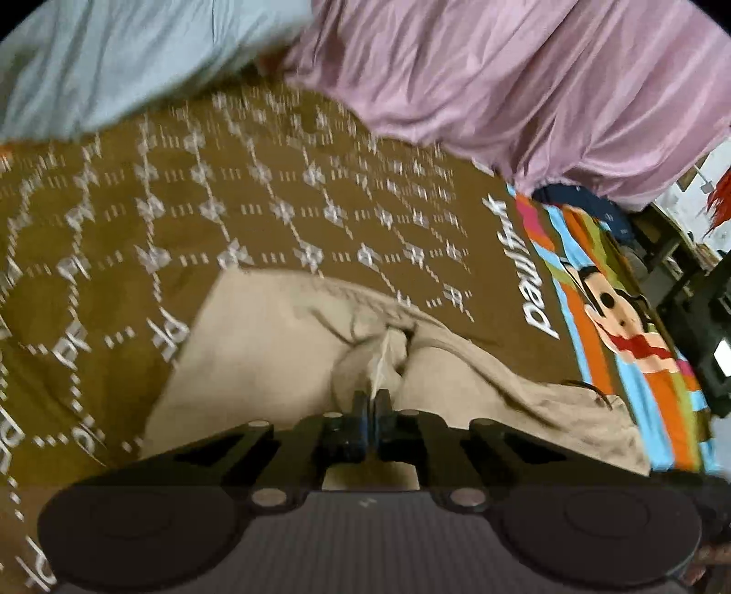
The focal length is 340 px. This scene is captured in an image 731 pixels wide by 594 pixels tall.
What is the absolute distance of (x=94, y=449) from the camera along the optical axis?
0.12 meters

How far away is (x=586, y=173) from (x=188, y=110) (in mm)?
1352

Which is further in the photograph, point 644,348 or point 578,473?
point 644,348

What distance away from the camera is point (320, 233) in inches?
13.58

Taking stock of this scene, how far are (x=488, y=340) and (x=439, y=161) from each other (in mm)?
512

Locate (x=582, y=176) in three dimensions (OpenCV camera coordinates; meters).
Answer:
(0.854, -0.565, 1.072)

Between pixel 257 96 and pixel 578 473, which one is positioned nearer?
pixel 578 473

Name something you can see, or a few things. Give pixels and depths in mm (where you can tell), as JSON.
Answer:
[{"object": "brown blanket", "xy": [229, 206], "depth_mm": 308}, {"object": "tan clothes", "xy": [274, 347]}]

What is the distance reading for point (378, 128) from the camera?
0.67 m

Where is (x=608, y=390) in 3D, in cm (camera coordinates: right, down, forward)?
(36.8, 11.2, 41.8)

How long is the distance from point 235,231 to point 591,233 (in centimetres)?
97.0

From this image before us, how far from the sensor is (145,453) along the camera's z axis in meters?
0.13

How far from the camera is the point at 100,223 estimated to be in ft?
0.72

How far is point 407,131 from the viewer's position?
0.70m

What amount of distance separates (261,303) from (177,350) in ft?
0.21

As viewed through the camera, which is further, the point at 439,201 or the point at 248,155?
the point at 439,201

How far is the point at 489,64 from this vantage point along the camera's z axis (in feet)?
2.32

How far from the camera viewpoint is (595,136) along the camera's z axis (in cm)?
91.0
